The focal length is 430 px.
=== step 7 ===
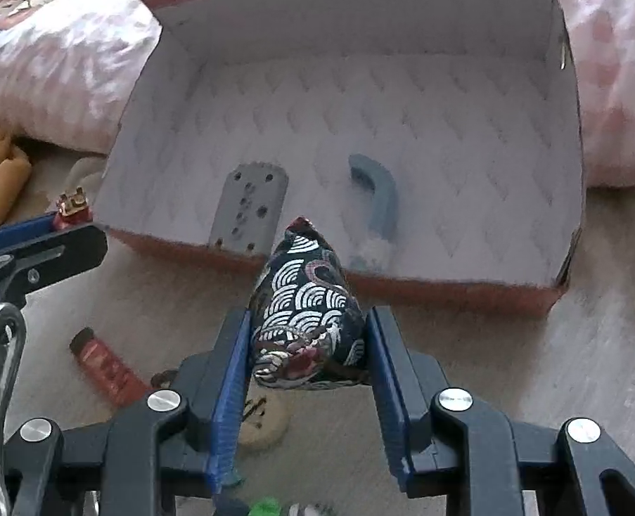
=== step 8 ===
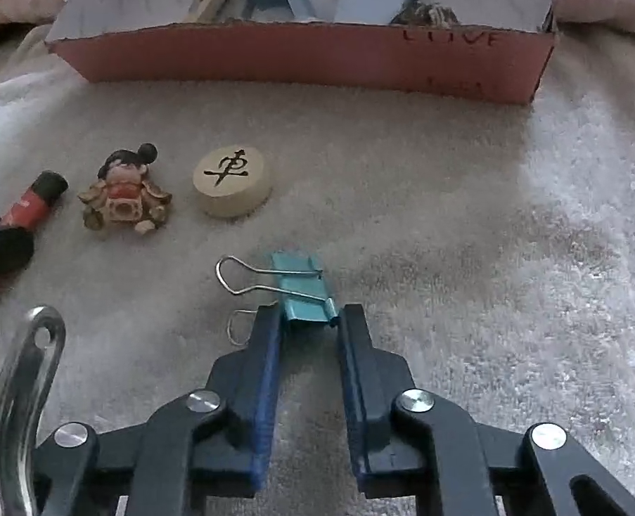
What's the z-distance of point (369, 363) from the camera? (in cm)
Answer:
9.6
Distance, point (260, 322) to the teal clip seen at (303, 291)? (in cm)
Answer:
2.2
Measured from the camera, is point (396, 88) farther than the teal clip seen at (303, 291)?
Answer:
Yes
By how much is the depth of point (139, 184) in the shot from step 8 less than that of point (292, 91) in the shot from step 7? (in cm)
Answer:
12.8
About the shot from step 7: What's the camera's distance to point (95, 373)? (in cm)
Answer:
22.1
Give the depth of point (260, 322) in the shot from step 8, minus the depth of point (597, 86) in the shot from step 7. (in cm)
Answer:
-9.6
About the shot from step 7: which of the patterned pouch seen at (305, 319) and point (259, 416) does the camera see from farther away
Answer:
point (259, 416)
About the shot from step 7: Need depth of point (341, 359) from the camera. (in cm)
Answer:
10.8
